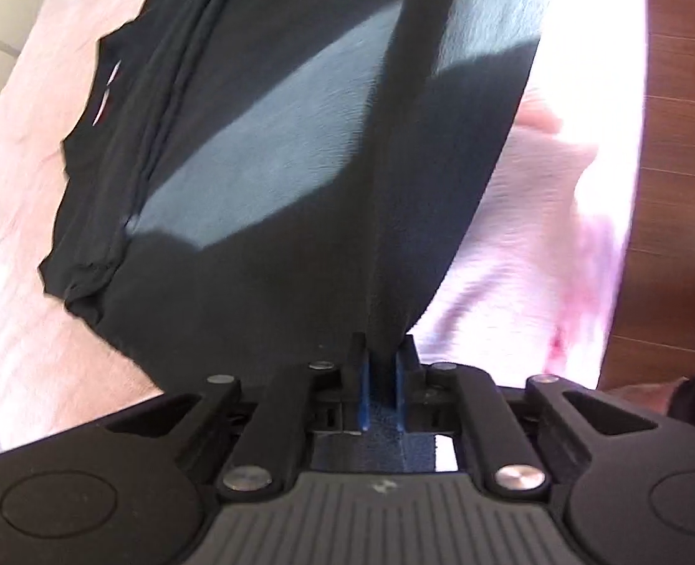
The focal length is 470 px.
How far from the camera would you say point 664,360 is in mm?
627

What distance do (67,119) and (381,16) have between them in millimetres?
550

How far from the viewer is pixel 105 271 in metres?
0.393

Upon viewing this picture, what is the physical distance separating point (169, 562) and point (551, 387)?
0.079 m

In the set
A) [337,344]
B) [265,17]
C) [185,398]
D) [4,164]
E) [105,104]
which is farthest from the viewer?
[4,164]

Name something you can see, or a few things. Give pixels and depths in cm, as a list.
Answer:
- black garment (281, 96): 30.3 cm
- pink bedcover (7, 234): 64.8 cm

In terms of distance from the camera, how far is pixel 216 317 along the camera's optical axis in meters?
0.300

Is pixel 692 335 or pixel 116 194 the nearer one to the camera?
pixel 116 194

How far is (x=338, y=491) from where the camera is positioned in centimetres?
6.2

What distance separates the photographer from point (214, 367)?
0.292 m

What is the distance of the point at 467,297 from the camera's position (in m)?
0.215

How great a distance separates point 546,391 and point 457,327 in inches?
5.04

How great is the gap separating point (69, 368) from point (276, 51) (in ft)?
1.316

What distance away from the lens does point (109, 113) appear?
1.621ft

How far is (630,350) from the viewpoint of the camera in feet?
2.174

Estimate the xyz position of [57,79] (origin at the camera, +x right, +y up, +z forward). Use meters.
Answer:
(-0.540, 0.346, 0.666)

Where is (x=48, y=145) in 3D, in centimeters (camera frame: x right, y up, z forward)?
(-48.0, 19.9, 60.3)

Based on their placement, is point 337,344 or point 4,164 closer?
point 337,344
